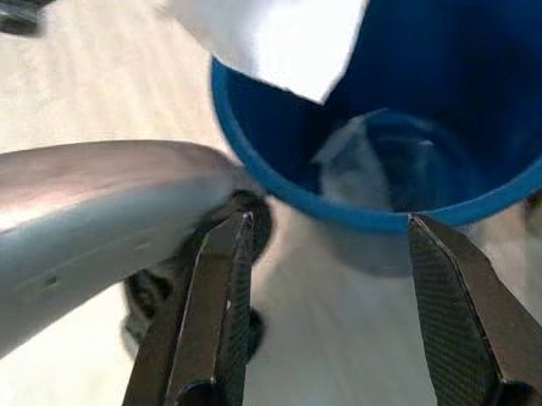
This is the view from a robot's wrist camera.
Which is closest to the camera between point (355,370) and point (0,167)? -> point (0,167)
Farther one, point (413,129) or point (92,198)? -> point (413,129)
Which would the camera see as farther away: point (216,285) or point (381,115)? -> point (381,115)
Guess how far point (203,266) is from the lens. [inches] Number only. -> 3.4
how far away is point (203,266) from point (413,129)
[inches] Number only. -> 23.4
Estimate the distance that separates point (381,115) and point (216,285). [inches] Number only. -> 23.4
